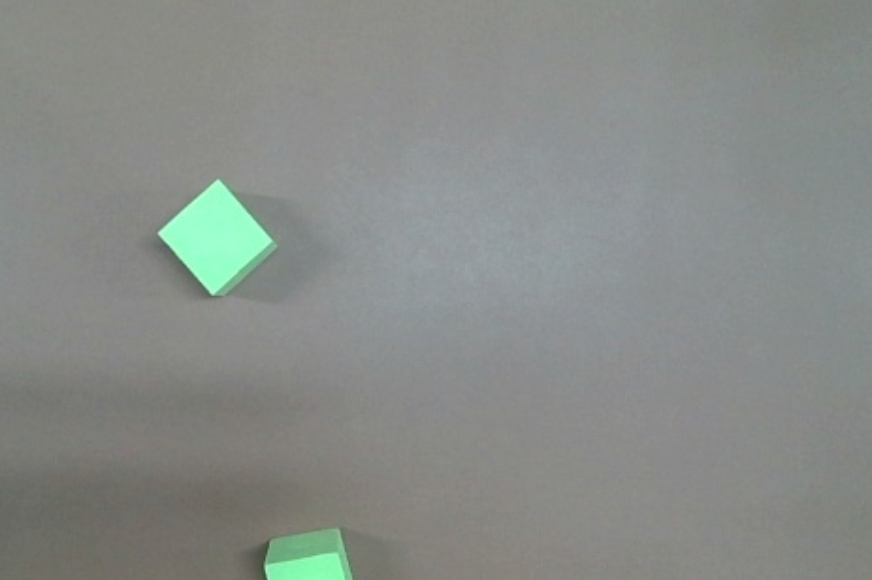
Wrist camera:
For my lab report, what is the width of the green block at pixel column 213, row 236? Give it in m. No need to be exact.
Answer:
0.06
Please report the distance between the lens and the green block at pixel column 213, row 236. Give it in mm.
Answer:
528
